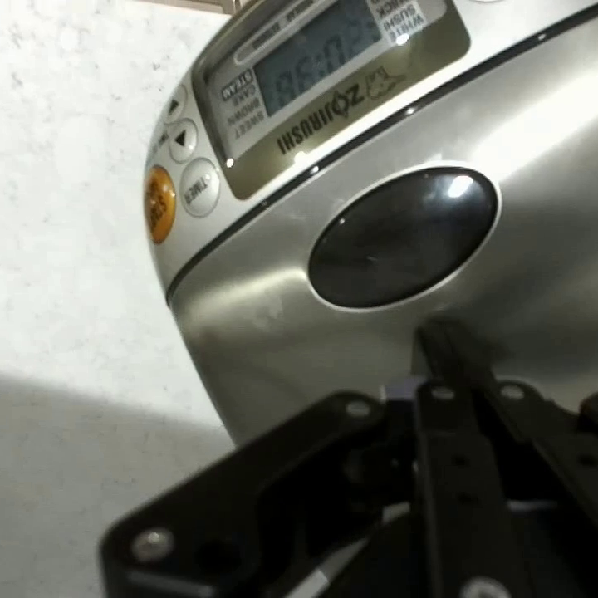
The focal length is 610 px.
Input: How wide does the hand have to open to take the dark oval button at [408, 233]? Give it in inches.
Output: 1.2
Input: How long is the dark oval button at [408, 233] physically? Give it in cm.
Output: 5.8
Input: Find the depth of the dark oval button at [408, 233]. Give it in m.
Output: 0.171
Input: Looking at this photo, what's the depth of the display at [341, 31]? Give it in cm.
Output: 18.7
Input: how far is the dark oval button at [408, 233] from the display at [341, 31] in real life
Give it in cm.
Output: 6.8
